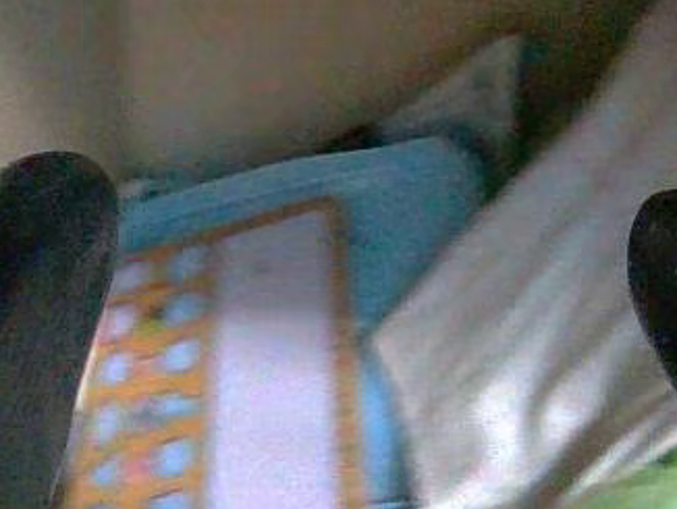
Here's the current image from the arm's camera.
Give me the direct distance from pixel [671, 262] to the point at pixel [588, 285]. In inches, please. Number only.
Answer:
16.3
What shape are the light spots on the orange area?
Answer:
Roundish ovals
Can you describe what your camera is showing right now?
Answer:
I see a blurry close-up of a blue item with an orange-bordered pale panel and rows of light oval spots on its front. A shiny, wrinkled whitish material lies to its right, with a bit of green in the lower right corner. Two dark gripper fingers show at the left and right edges, and the background is a dull brownish beige.
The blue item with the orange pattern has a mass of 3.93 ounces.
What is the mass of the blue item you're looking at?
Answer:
The blue item has a mass of 3.93 ounces.
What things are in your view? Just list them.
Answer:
Blue item with orange-bordered panel, wrinkled whitish material, something green, two dark gripper fingers
At what distance from the camera does the point at pixel [588, 285] appear? In inches, please. Number only.
Answer:
19.6
